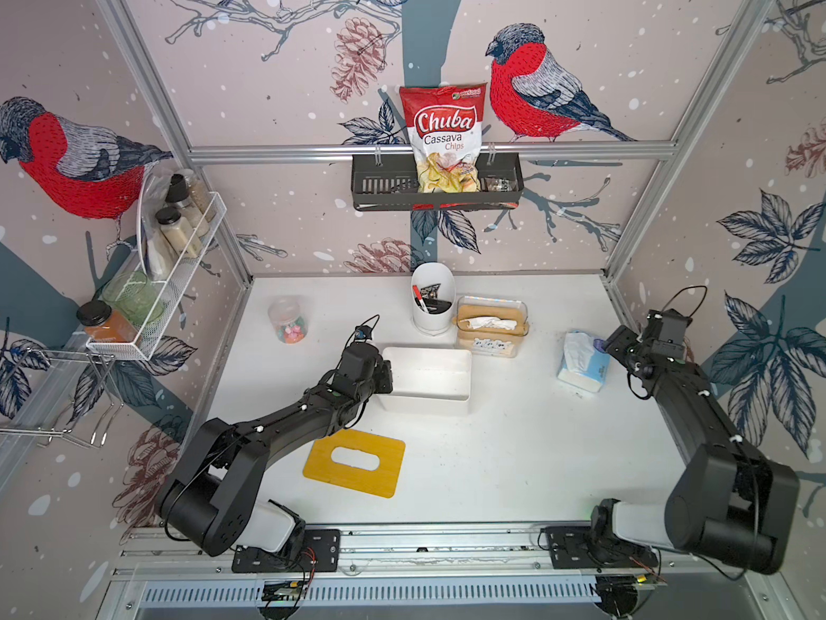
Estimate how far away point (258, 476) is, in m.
0.45
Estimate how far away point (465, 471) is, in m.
0.85
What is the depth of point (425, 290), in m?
1.06
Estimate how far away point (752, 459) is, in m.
0.44
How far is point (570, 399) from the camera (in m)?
0.96
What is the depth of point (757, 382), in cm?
76.2
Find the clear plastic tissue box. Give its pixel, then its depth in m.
(484, 326), 0.949 m
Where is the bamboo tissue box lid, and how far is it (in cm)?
(516, 313), 103.1 cm
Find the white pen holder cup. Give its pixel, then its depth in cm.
(433, 284), 105.1 cm
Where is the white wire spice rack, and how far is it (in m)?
(178, 218), 0.770 m
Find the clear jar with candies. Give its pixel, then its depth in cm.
(291, 326), 106.6 cm
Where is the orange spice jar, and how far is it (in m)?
(107, 325), 0.611 m
